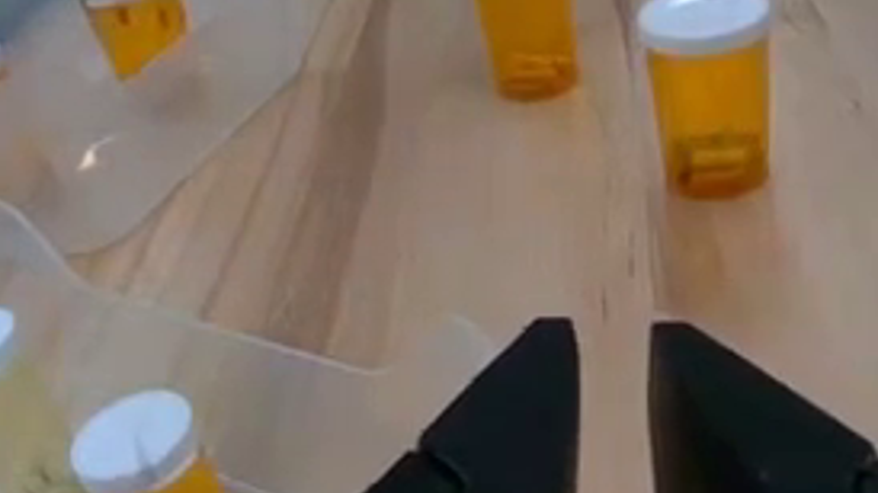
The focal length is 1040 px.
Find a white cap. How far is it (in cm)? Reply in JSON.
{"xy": [706, 17], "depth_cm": 35.3}
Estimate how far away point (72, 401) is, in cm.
33.9
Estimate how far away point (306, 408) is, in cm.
31.9
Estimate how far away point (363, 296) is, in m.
0.363
